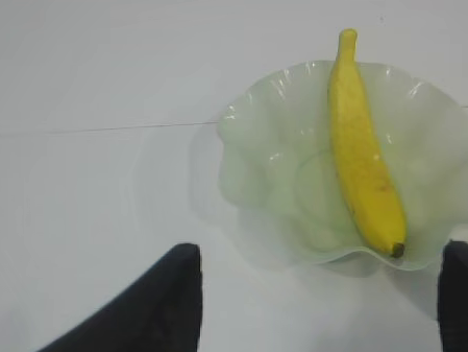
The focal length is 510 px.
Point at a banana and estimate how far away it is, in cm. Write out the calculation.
Pixel: (362, 156)
Opposite edges: (332, 154), (379, 142)
Apparent span = sqrt((379 - 332)^2 + (154 - 142)^2) = 49 px
True span: about 4.2 cm
Depth = focal length * true span / apparent span = 510 * 4.2 / 49 = 43.7 cm
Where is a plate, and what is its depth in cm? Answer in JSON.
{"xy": [450, 135], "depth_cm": 43.5}
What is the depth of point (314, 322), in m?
0.358
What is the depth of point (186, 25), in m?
0.597
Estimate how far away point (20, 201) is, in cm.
41.4
